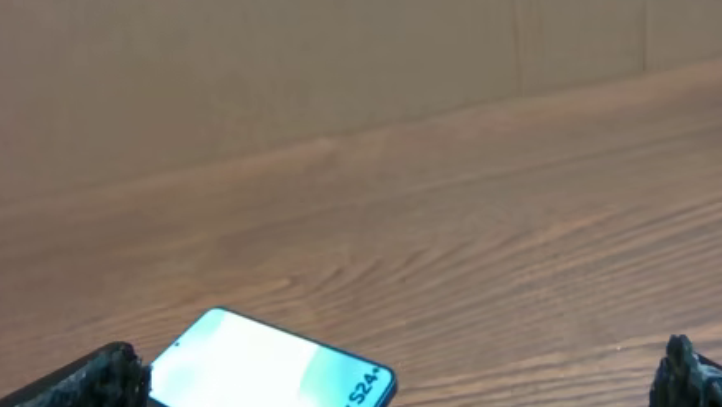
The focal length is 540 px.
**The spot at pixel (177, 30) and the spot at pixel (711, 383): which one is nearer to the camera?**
The spot at pixel (711, 383)

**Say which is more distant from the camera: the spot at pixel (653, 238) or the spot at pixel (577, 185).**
The spot at pixel (577, 185)

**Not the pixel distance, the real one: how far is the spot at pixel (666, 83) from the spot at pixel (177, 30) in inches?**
Approximately 20.9 inches

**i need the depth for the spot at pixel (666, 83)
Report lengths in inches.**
Approximately 21.8 inches

